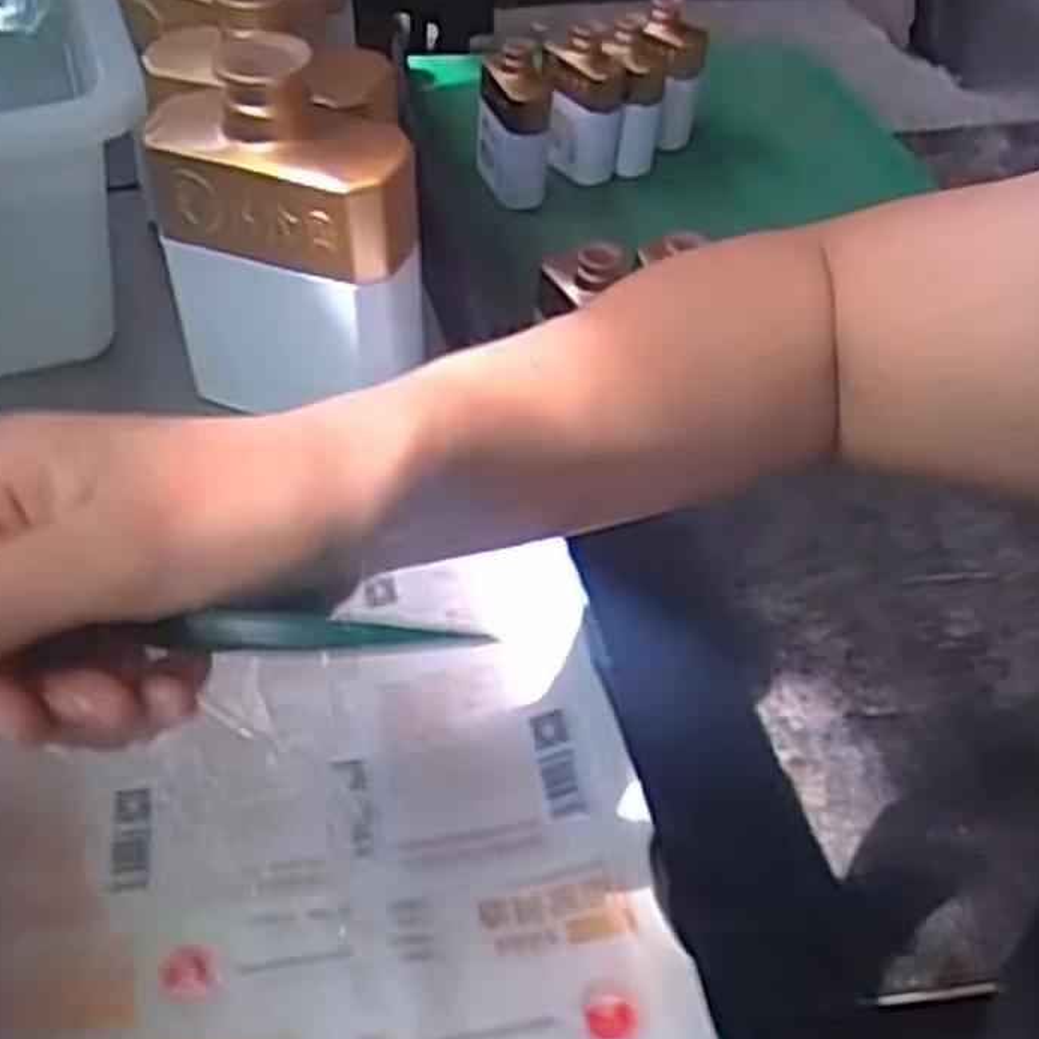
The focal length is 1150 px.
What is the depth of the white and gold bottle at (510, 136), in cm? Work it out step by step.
Edges: (517, 38), (510, 210)
True span ≈ 20.2 cm
Span in the image = √((517 - 510)² + (210 - 38)²) = 172 px
Depth = focal length · true span / span in the image = 1150 · 20.2 / 172 = 135.1 cm
